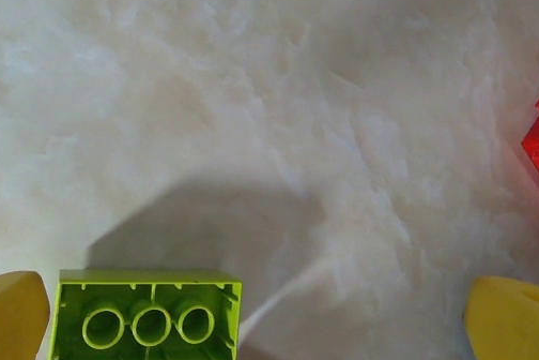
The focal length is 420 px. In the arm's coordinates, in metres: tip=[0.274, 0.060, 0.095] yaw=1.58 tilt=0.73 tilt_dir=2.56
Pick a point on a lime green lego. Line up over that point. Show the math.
Lime green lego: at (123, 323)
Spot straight below the gripper: (161, 251)
Error right in the image ≈ -0.017 m
Error up in the image ≈ -0.021 m
Image right, in the arm's axes = (cos(yaw), sin(yaw)) = (cos(1.58), sin(1.58)) = (-0.009, 1.000)
Image up, in the arm's axes = (-sin(yaw), cos(yaw)) = (-1.000, -0.009)
Move = error right · image right + error up · image up = -0.017 · (-0.009, 1.000) + (-0.021) · (-1.000, -0.009) = (0.021, -0.017) m
New position = tip + move = (0.274, 0.060) + (0.021, -0.017) = (0.295, 0.043) m
Length of the move = √(0.021² + (-0.017)²) = 0.027 m
Lined up to begin with (within 0.02 m)? 0.027 ≥ 0.02, so no
